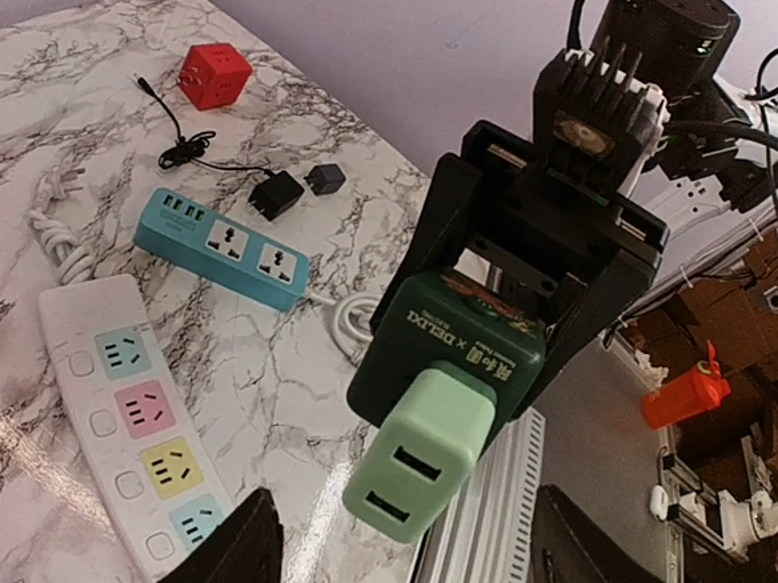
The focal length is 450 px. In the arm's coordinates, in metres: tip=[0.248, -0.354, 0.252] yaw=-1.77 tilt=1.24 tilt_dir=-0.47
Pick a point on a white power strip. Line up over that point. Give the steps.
White power strip: at (167, 501)
Where the gripper would land: (187, 550)
Error right in the picture ~ -0.024 m
Error up in the picture ~ 0.027 m
Picture right, in the arm's axes = (cos(yaw), sin(yaw)) = (cos(-1.77), sin(-1.77)) = (-0.198, -0.980)
Picture up, in the arm's axes = (-sin(yaw), cos(yaw)) = (0.980, -0.198)
Move = error right * picture right + error up * picture up = -0.024 * (-0.198, -0.980) + 0.027 * (0.980, -0.198) = (0.031, 0.018) m
Target = tip + move = (0.248, -0.354) + (0.031, 0.018) = (0.279, -0.336) m
Distance to move = sqrt(0.031**2 + 0.018**2) = 0.036 m
Lined up already (within 0.02 m)? 0.036 >= 0.02, so no
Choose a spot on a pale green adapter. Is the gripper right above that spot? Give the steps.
Pale green adapter: at (426, 447)
Where the gripper would land: (187, 550)
Error right in the picture ~ 0.005 m
Error up in the picture ~ 0.017 m
Picture right, in the arm's axes = (cos(yaw), sin(yaw)) = (cos(-1.77), sin(-1.77)) = (-0.198, -0.980)
Picture up, in the arm's axes = (-sin(yaw), cos(yaw)) = (0.980, -0.198)
Move = error right * picture right + error up * picture up = 0.005 * (-0.198, -0.980) + 0.017 * (0.980, -0.198) = (0.016, -0.008) m
Target = tip + move = (0.248, -0.354) + (0.016, -0.008) = (0.264, -0.362) m
Distance to move = sqrt(0.016**2 + (-0.008)**2) = 0.018 m
Lined up (within 0.02 m)? 0.018 < 0.02, so yes
